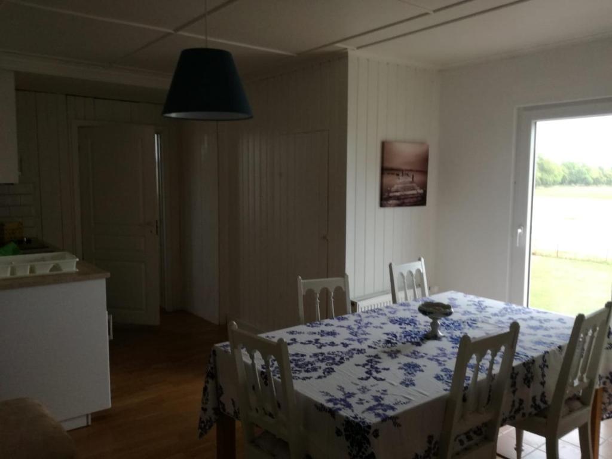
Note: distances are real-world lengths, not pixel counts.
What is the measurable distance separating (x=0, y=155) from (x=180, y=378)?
222 centimetres

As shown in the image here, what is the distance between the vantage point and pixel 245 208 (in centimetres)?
461

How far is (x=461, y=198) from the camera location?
4.03 metres

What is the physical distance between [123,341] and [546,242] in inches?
146

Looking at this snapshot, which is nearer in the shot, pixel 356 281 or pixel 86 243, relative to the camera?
pixel 356 281

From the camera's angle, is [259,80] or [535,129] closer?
[535,129]

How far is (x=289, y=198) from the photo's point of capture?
160 inches

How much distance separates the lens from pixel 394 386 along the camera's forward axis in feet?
5.89

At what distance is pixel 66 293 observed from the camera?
2.86m

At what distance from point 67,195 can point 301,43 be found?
2.93 meters

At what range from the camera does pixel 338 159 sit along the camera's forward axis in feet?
11.9

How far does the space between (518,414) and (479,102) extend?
2551 mm

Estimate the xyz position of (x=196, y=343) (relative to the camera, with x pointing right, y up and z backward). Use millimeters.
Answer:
(-994, -1037, -4480)

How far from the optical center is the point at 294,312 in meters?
4.09

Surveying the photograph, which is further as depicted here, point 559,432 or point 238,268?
point 238,268

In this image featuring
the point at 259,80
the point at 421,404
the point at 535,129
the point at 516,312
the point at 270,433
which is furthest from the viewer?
the point at 259,80

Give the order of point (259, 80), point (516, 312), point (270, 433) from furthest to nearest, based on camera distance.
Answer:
point (259, 80) → point (516, 312) → point (270, 433)

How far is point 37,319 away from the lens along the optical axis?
9.14 feet

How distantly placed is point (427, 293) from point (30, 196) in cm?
372

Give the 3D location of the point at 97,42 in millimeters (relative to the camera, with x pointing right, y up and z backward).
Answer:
(-1392, 1253, -3305)

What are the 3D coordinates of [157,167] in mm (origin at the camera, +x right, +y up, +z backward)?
(-1643, 691, -5469)

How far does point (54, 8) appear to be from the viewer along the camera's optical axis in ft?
8.65

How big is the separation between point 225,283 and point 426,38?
297cm
